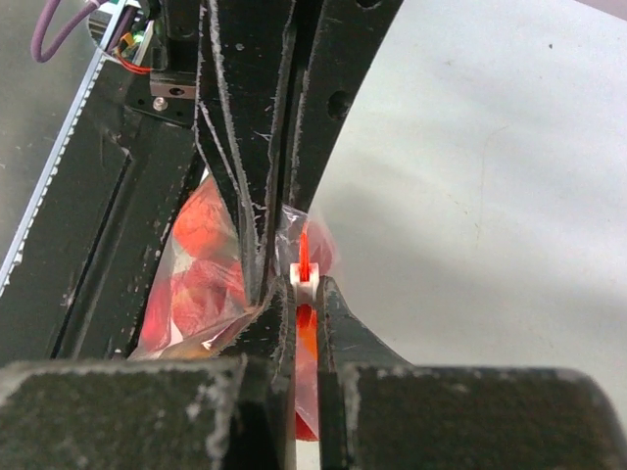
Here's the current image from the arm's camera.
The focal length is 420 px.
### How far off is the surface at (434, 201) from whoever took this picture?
476 millimeters

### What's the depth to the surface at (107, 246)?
397 millimeters

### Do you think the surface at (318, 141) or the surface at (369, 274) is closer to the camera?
the surface at (318, 141)

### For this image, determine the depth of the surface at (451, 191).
483 millimeters

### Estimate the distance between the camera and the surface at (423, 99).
502 millimeters

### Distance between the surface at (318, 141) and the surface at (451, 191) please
383 millimeters

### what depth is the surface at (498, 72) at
531 millimeters

